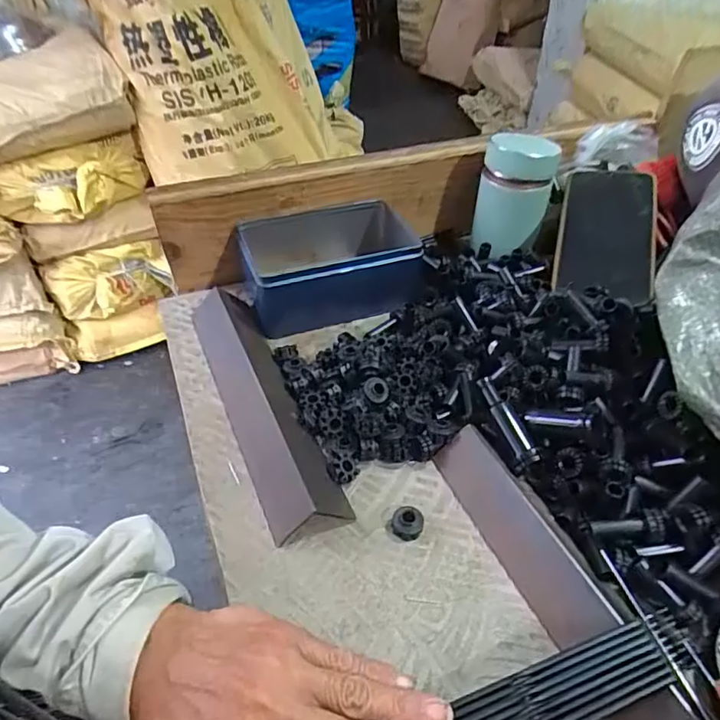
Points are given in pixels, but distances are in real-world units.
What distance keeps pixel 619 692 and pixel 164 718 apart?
0.206 metres

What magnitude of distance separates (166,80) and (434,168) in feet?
3.555

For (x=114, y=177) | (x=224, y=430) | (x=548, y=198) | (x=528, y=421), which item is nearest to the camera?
(x=528, y=421)

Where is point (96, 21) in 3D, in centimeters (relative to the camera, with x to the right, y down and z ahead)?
(-72.7, -93.4, 153.8)

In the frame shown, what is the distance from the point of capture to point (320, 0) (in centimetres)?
218.3

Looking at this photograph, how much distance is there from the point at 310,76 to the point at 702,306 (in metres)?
1.634

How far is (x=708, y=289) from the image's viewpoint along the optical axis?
1.134ft

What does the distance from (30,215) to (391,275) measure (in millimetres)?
1375

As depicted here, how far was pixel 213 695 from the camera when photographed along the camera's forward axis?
0.804 feet

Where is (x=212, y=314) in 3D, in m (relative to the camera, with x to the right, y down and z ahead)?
(-0.128, -0.039, 0.483)

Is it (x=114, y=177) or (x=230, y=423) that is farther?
(x=114, y=177)

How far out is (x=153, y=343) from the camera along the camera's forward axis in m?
1.748

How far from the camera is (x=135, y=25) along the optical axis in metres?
1.316

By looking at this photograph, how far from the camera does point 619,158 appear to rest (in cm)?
56.1

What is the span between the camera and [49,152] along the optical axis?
138.0 centimetres

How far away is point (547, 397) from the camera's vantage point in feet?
1.265

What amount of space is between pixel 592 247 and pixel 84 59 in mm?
1477

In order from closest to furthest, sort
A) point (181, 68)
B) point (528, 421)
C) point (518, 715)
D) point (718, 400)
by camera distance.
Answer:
point (518, 715) < point (718, 400) < point (528, 421) < point (181, 68)

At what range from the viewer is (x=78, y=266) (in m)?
1.550

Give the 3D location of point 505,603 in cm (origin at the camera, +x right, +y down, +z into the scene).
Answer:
(8.0, 13.4, 30.7)

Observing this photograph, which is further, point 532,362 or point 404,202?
point 404,202

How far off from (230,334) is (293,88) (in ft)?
4.079

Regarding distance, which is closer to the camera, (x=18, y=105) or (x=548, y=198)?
(x=548, y=198)
